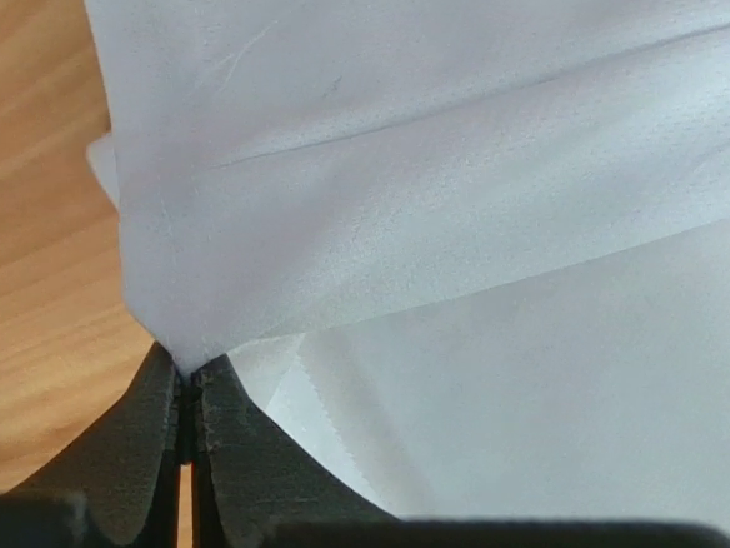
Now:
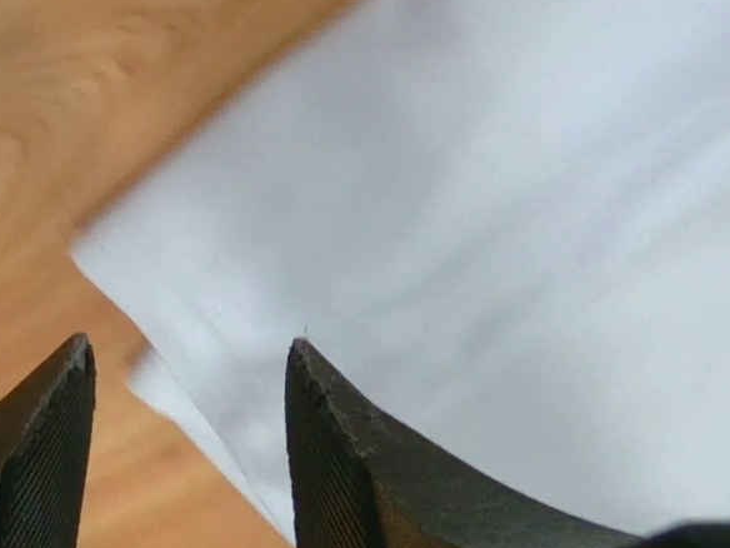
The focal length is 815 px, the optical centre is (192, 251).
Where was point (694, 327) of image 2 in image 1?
out of view
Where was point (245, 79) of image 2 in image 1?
out of view
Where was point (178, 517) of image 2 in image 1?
hidden
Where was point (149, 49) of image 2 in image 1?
out of view
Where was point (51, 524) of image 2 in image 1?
on the gripper
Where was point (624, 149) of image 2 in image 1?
out of view
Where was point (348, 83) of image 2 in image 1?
out of view
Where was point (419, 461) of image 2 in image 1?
on the gripper
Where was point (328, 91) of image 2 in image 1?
out of view
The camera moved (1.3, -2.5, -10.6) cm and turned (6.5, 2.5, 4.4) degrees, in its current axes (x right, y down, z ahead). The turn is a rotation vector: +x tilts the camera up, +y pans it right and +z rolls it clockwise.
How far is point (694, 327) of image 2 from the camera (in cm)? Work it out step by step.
Match in image 1: out of view, so can't triangulate
Depth ≈ 26.4 cm
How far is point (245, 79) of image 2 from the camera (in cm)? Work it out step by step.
Match in image 1: out of view, so can't triangulate
Depth ≈ 25.8 cm
